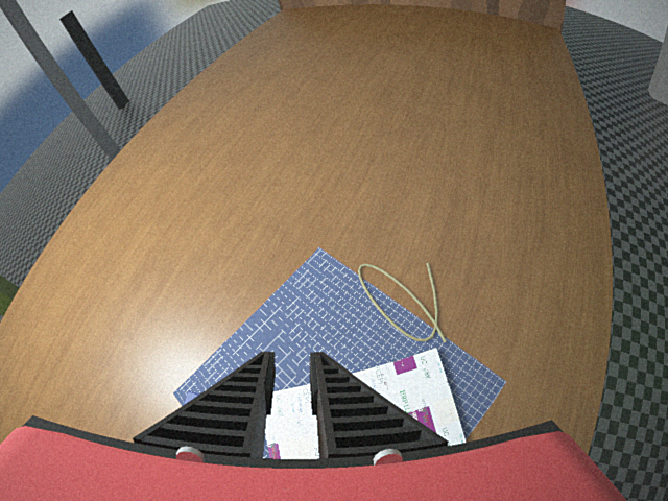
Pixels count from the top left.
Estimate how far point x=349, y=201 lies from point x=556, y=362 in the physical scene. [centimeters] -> Point x=556, y=362 and point x=349, y=201 are 37.8 cm apart.
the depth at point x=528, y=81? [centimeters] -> Relative to the camera, point x=528, y=81 sits at a depth of 62.9 cm.
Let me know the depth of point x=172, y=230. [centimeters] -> From the viewpoint of this photo, point x=172, y=230 is 55.0 cm away.
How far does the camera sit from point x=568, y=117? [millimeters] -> The camera sees point x=568, y=117 at a depth of 548 mm.
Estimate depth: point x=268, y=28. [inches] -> The depth of point x=268, y=28 is 41.5 in.
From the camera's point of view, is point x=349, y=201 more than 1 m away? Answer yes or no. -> no
